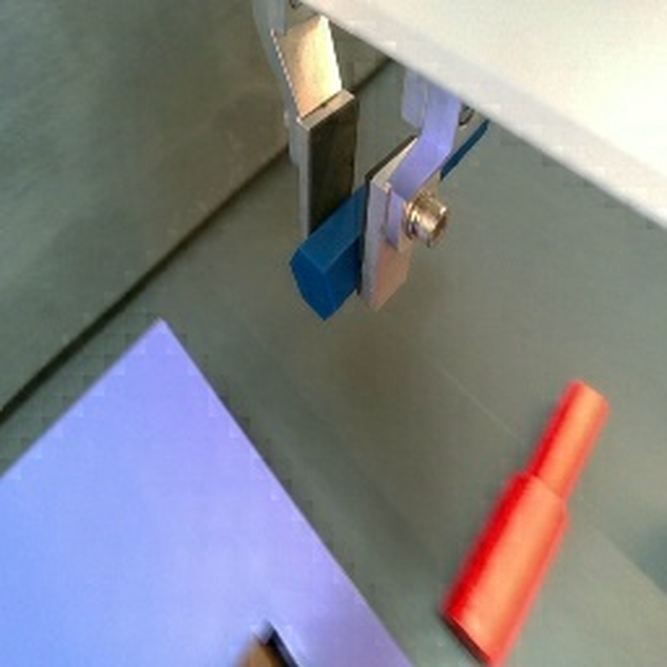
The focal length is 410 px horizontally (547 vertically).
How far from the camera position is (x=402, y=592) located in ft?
0.56

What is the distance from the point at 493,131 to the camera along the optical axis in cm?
28.2

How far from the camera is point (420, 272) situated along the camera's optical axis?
9.37 inches

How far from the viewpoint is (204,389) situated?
156 mm

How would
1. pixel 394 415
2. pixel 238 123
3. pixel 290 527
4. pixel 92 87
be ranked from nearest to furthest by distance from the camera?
pixel 290 527, pixel 394 415, pixel 92 87, pixel 238 123

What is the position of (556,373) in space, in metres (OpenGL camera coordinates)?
(0.116, -0.014, -0.204)

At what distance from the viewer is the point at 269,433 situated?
20.5cm

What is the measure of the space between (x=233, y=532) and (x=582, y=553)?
14.4cm

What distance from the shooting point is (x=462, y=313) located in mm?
223

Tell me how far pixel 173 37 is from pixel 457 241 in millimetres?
195

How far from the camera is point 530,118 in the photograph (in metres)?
0.06

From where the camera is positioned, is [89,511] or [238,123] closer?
[89,511]

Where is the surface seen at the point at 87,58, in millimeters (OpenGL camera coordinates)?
(-133, 116, -225)

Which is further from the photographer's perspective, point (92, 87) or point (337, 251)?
point (92, 87)

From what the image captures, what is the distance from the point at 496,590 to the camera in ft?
0.49

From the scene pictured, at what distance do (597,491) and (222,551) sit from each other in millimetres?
162

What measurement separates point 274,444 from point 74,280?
0.14m

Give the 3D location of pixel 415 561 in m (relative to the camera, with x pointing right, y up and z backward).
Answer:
(0.039, -0.073, -0.174)

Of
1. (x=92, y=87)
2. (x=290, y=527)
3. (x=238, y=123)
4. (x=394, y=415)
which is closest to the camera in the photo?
(x=290, y=527)

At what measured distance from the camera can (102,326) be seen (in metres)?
0.24

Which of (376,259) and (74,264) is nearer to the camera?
(376,259)

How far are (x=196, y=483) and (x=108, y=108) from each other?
0.596 ft
